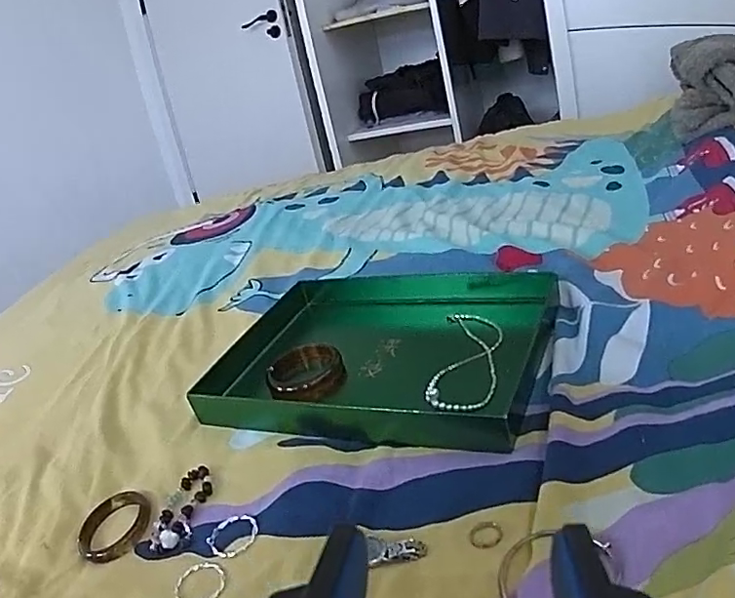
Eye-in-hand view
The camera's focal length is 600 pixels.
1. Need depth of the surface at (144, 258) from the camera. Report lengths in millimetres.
1152 millimetres.
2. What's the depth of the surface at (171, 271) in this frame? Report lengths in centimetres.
99.4 centimetres.
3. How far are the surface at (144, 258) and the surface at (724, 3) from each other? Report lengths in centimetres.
157.4 centimetres.
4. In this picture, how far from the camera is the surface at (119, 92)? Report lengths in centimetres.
250.5 centimetres.
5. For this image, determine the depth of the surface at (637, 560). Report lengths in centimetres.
28.3 centimetres.
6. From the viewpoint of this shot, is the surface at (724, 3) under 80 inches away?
Yes.
